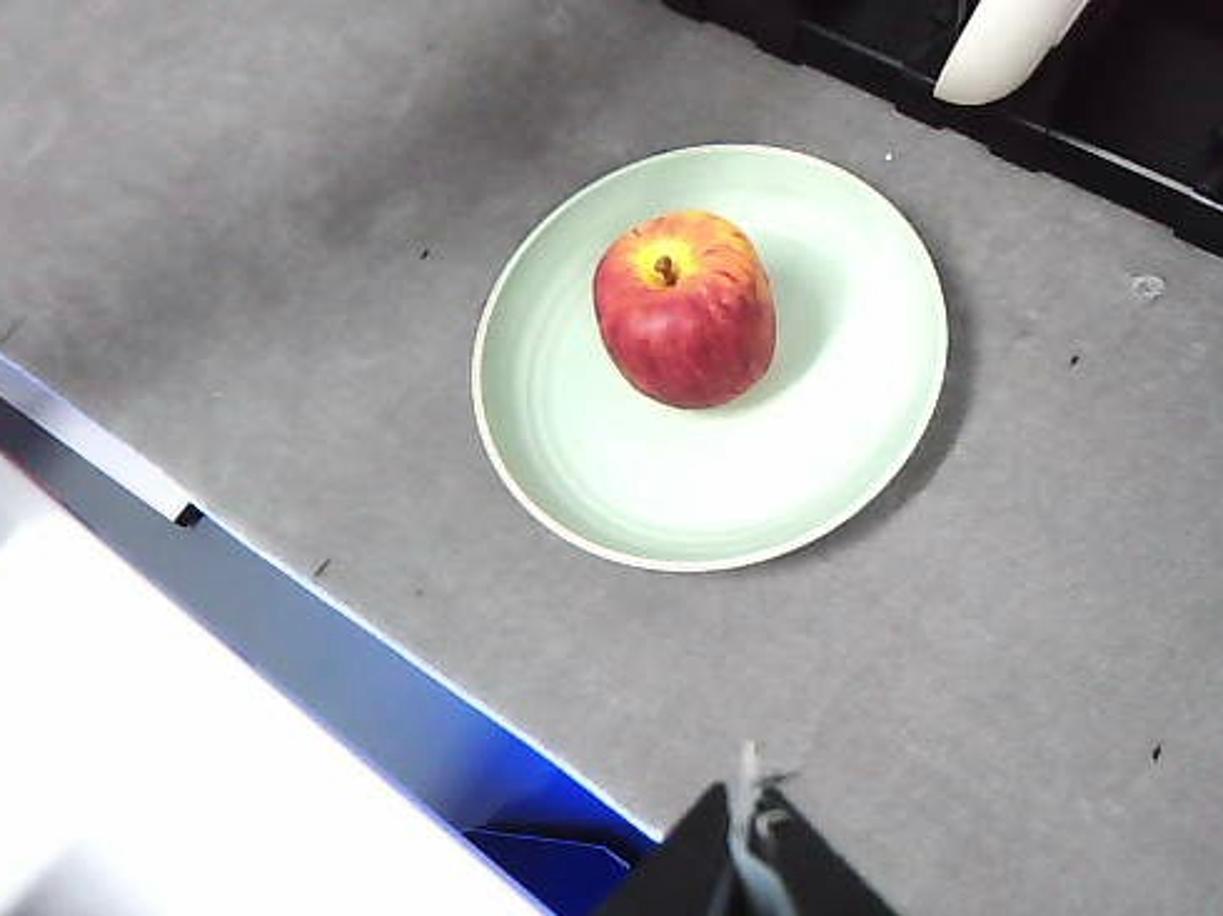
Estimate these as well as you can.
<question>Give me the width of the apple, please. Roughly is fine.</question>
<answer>That'd be about 68 millimeters.</answer>
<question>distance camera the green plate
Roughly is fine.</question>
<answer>Close to 467 millimeters.</answer>
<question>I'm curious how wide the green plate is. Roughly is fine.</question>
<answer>Around 198 millimeters across.</answer>
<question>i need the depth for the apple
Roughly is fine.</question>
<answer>Close to 420 millimeters.</answer>
